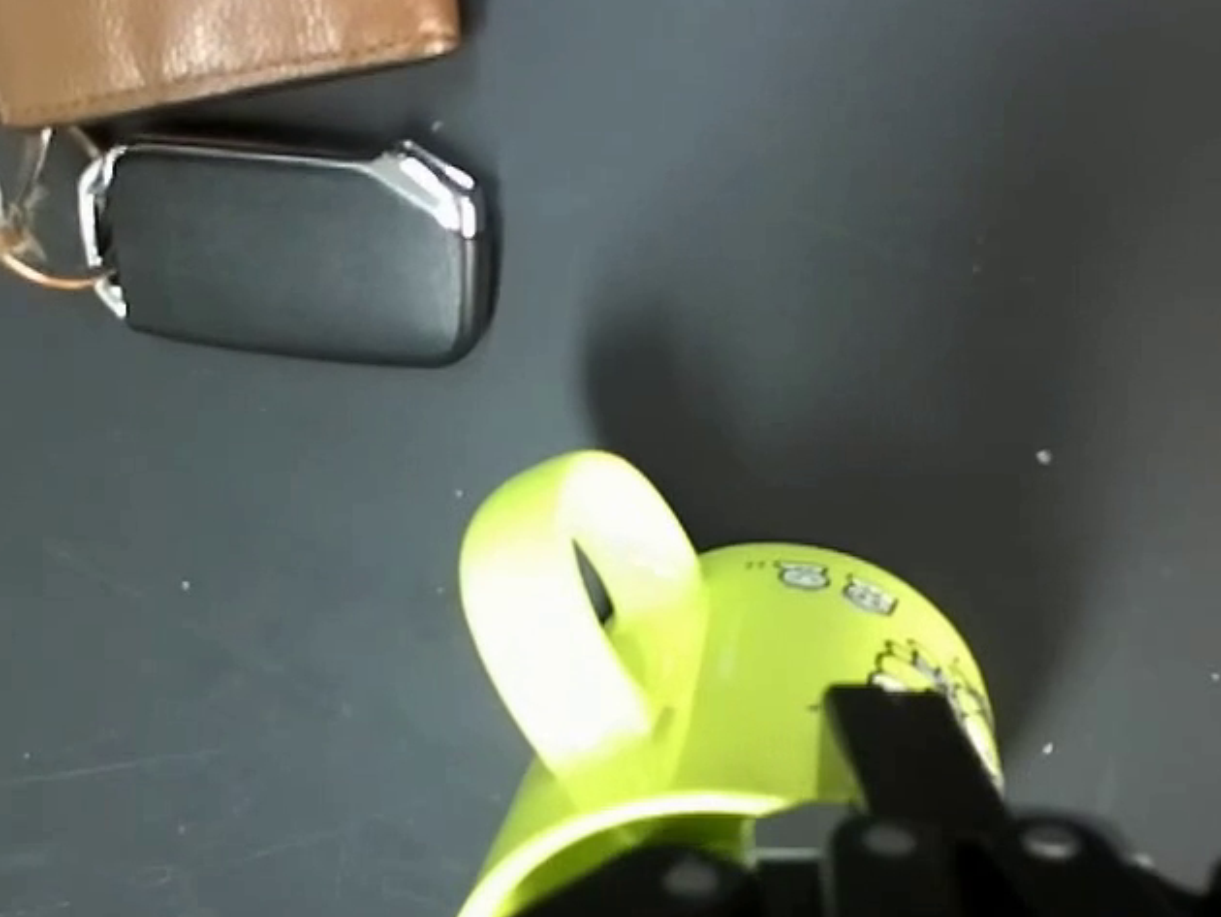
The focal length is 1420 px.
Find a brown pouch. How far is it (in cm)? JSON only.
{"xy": [136, 8], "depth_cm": 22.4}
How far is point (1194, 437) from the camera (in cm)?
25.2
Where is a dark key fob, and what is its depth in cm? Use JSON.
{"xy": [291, 251], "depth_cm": 25.0}
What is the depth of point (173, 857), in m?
0.327
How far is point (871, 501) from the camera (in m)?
0.266
